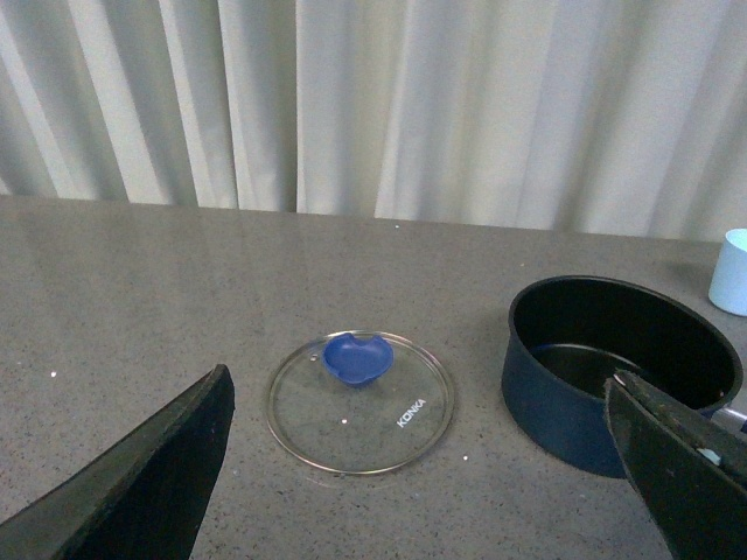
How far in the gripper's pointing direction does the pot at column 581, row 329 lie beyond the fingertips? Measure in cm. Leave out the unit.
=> 30.3
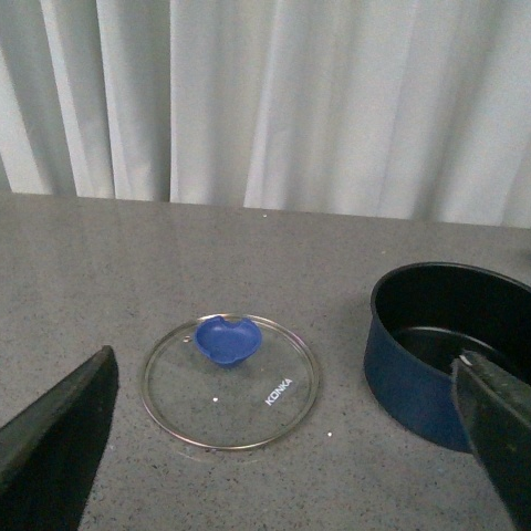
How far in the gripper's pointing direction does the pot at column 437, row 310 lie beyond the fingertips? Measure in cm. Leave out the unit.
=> 30.3
